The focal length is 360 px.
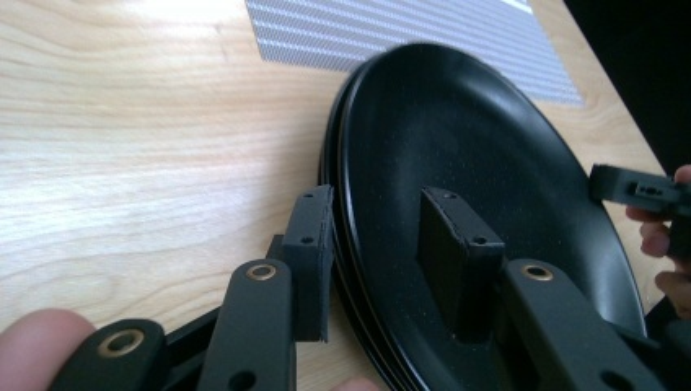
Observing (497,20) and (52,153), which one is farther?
(497,20)

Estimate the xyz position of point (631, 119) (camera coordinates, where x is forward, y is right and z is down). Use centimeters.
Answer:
(56.3, 45.9, -12.2)

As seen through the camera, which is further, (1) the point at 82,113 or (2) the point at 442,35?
(2) the point at 442,35

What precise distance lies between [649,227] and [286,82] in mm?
268

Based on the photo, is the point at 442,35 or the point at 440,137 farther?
the point at 442,35

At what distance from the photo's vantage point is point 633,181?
221 mm

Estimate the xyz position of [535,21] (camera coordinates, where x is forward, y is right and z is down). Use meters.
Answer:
(0.485, 0.262, -0.240)

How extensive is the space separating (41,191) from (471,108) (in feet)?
0.709

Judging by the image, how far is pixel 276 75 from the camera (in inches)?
7.46

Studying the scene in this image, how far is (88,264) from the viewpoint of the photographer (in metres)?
0.115

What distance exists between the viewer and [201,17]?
0.177m

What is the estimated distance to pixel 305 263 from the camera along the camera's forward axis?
75 mm

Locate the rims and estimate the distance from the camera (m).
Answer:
(378,245), 0.151 m

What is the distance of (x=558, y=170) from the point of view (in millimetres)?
235

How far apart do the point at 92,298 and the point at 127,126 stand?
0.216 ft

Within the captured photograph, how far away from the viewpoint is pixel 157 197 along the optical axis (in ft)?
0.440

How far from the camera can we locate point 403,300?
14.9cm

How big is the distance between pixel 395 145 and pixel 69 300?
0.471ft
